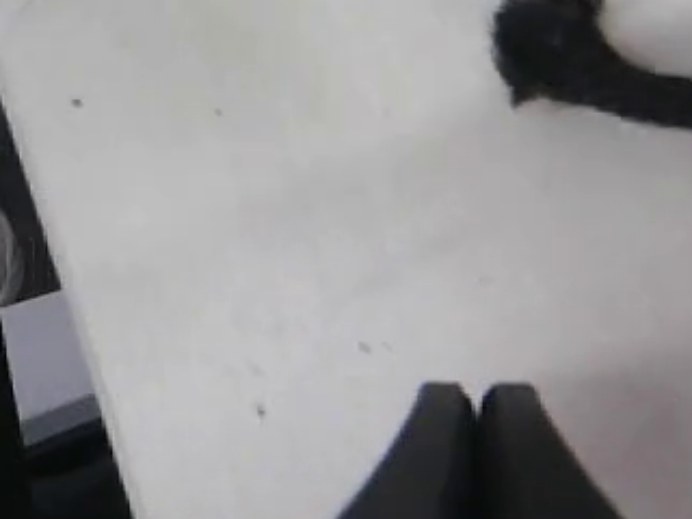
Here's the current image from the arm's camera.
### How far from the camera would you say the point at 219,208 is?
The range from the camera to the point at 219,208 is 163 mm.

### The point at 180,37 from the point at 515,444, distance?
Taking depth into account, the point at 180,37 and the point at 515,444 are 94 mm apart.

### camera to the point at 485,100 distance pls
The picture puts the point at 485,100 at a depth of 154 mm.

